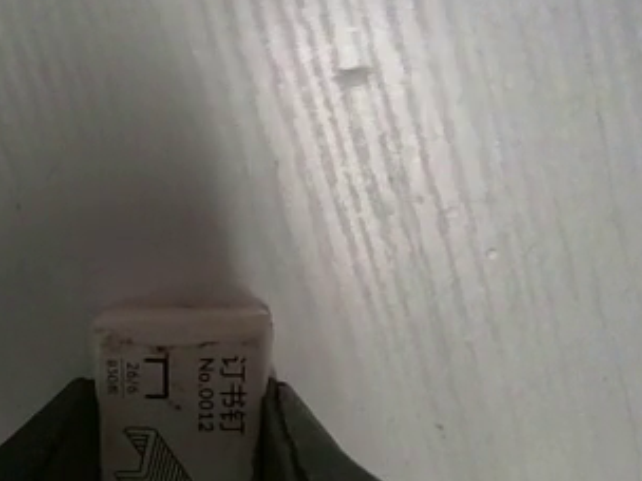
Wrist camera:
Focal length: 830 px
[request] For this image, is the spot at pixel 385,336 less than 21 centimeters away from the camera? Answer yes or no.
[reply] yes
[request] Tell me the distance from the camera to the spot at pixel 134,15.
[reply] about 13.5 centimeters
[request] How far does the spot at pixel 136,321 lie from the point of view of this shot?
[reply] about 13.0 centimeters
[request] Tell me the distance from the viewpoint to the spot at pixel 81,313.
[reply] about 14.1 centimeters
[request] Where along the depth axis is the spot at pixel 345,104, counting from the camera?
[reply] about 14.3 centimeters
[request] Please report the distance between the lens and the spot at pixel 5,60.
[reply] about 13.2 centimeters
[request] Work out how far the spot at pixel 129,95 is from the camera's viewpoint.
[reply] about 13.7 centimeters
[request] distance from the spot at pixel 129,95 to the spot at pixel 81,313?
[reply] about 3.8 centimeters
